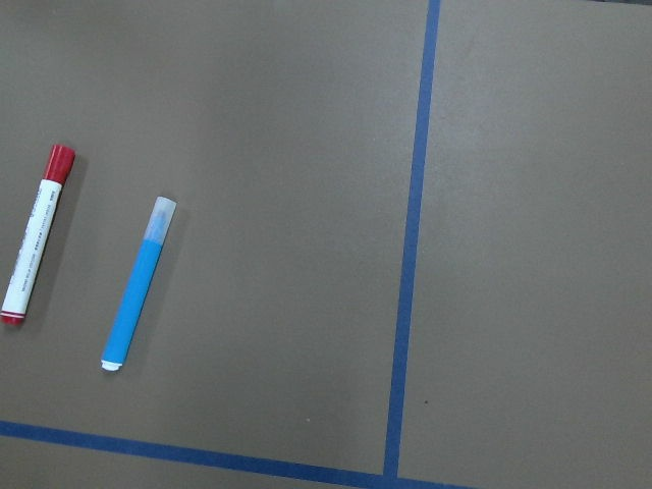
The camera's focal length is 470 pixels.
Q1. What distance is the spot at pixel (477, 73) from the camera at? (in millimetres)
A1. 393 mm.

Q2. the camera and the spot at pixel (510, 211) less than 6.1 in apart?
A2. No.

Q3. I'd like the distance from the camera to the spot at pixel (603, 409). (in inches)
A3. 13.0 in.

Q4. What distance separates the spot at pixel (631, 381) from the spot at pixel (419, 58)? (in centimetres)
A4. 29.7 cm.

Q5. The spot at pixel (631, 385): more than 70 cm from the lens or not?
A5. No.

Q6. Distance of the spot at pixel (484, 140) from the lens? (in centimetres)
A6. 38.0 cm.

